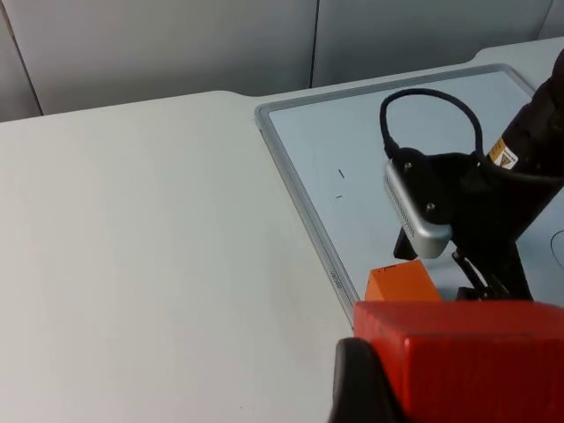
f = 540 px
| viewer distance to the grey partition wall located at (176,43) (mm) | 763 |
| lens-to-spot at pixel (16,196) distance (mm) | 623 |
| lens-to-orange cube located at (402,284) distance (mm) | 484 |
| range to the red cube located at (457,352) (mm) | 99 |
